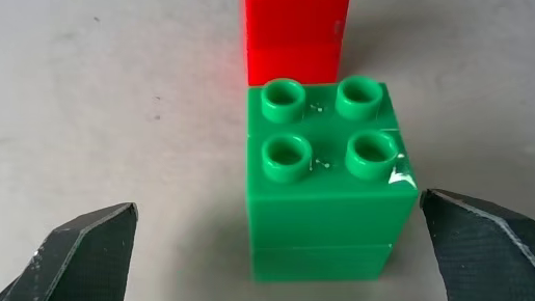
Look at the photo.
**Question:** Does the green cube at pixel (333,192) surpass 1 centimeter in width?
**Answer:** yes

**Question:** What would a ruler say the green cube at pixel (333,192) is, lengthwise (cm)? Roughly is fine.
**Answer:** 5 centimeters

